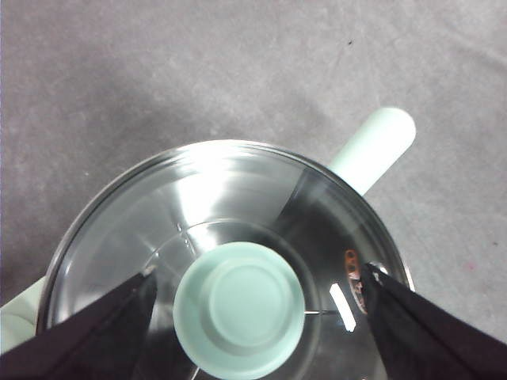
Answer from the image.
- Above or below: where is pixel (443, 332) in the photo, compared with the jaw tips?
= below
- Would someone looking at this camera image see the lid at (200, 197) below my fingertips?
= no
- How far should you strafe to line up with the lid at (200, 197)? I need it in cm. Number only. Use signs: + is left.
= 3.2
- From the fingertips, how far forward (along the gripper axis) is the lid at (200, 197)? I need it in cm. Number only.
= 6.7
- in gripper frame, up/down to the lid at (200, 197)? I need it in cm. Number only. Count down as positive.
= -0.3
